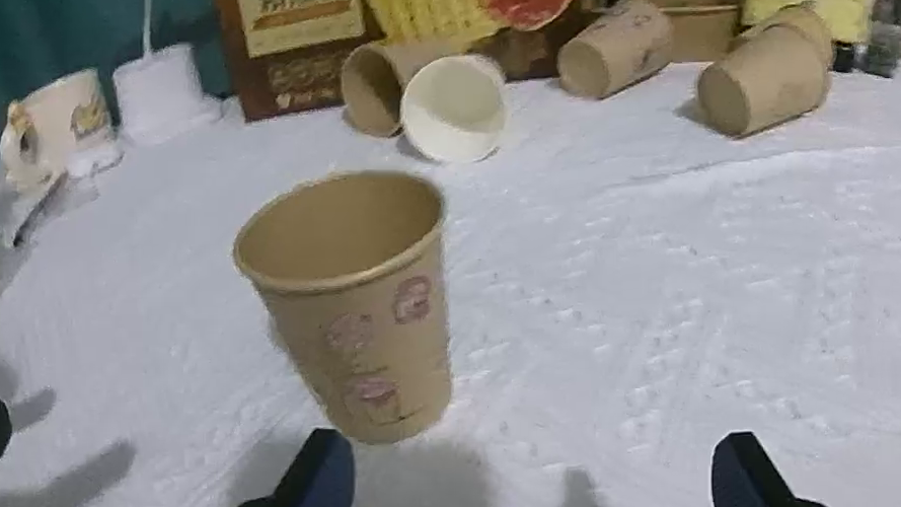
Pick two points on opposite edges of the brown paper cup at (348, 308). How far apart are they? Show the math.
Real size ≈ 5.9 cm
Opposite edges: (268, 312), (445, 304)
Apparent size = sqrt((445 - 268)^2 + (312 - 304)^2) = 177 px
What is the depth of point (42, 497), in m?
0.199
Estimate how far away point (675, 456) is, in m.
0.213
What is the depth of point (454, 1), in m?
0.505
